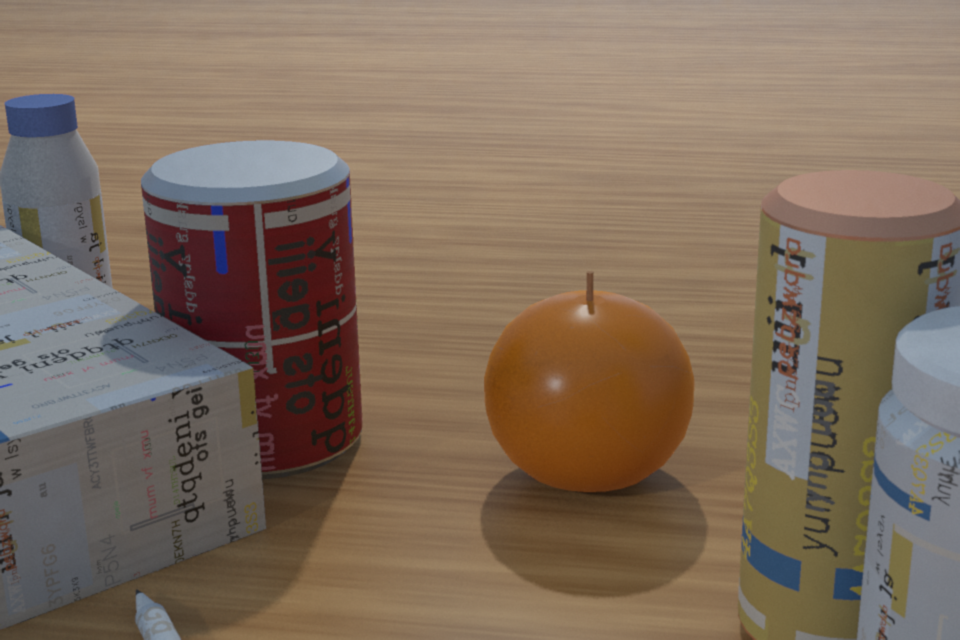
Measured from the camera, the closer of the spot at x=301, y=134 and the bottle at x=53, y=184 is the bottle at x=53, y=184.
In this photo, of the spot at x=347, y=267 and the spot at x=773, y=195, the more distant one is the spot at x=347, y=267.
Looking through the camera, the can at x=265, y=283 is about 48.0 centimeters away.
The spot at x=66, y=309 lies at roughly 50.5 centimeters from the camera.
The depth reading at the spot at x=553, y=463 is 47.1 centimeters.
